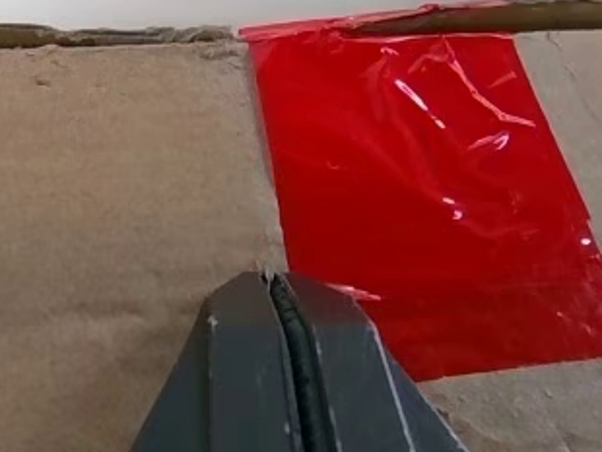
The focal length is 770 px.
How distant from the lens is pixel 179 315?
99 mm

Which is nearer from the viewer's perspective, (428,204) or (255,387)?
(255,387)

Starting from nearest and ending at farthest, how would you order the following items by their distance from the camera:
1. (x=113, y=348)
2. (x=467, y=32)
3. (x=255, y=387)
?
1. (x=255, y=387)
2. (x=113, y=348)
3. (x=467, y=32)

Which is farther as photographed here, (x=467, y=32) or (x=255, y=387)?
(x=467, y=32)

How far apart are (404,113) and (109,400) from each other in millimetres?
64

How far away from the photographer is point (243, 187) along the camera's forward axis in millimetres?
110

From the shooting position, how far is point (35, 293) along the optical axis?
96mm

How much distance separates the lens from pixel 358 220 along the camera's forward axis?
111mm

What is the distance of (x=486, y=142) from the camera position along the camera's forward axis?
12.3cm

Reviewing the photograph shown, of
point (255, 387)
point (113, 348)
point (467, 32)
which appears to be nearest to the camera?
point (255, 387)

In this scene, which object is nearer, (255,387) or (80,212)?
(255,387)

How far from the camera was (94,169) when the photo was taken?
10.6cm

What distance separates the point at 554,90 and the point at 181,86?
63 mm

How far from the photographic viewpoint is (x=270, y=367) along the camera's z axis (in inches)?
2.78

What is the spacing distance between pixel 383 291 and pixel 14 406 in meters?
0.050

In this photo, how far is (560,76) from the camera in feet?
0.442

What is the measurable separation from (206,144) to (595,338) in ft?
0.199

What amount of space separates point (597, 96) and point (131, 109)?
3.07 inches

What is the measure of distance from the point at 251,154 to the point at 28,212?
0.109 feet

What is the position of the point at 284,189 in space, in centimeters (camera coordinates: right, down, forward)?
(-0.3, -0.5, 11.1)

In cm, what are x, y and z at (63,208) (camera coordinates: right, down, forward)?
(-3.3, -0.2, 10.2)

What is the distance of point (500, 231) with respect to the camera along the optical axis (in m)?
0.114

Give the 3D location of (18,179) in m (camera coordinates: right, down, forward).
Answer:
(-0.039, -0.007, 0.103)
